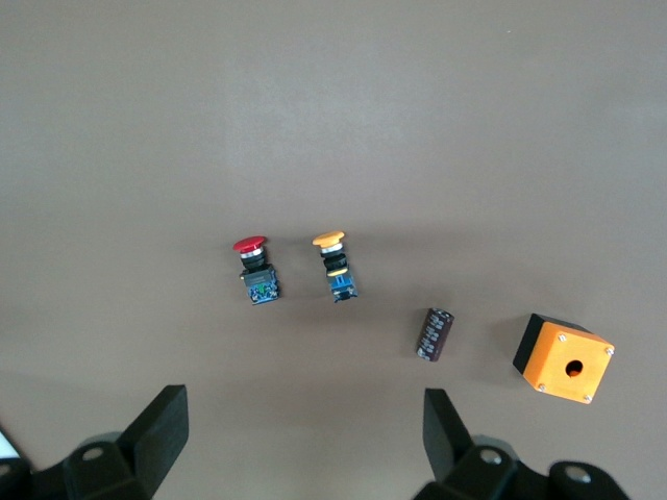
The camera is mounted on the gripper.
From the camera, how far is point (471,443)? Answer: 11.8 cm
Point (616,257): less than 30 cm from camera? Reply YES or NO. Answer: NO
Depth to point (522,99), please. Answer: 46.5 cm
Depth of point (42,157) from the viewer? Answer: 47.3 cm
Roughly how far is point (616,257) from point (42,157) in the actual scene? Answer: 71.2 cm
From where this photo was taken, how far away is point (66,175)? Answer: 47.7 cm
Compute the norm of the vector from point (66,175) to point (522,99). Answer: 54.6 cm
